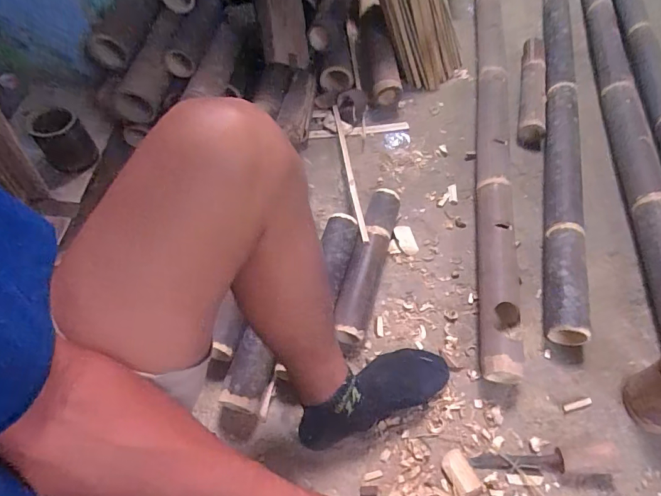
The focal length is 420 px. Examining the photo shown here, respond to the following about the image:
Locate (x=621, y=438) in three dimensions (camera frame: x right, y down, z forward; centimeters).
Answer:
(44.5, 29.2, 60.3)

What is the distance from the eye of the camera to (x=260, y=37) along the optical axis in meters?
1.07

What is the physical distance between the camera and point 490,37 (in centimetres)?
117.1

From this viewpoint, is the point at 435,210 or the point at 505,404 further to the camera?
the point at 435,210

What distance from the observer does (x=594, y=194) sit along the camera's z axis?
81.5 centimetres

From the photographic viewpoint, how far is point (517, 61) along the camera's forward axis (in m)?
1.12

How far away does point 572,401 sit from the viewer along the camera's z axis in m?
0.64

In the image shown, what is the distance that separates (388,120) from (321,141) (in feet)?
0.60

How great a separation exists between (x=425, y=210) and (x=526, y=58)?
63.3cm

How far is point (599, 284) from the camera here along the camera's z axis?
2.419 ft

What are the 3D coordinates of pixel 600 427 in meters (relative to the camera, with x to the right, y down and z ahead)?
(0.417, 0.278, 0.610)

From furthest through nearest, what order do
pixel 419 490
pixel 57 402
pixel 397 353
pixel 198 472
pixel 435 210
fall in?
pixel 435 210, pixel 397 353, pixel 419 490, pixel 198 472, pixel 57 402

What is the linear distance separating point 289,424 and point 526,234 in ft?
1.85

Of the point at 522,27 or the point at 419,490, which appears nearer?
the point at 419,490

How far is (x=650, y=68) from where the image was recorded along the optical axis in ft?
3.28

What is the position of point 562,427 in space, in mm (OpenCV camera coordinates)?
(357, 276, 613)

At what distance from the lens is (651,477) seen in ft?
1.89

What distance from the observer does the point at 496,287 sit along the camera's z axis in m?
0.67

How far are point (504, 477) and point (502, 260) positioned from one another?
33.1 cm

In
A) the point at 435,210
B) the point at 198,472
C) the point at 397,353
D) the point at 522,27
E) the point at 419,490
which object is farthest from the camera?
the point at 522,27

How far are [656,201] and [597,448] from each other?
1.612 feet

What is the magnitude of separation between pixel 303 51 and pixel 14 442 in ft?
3.26
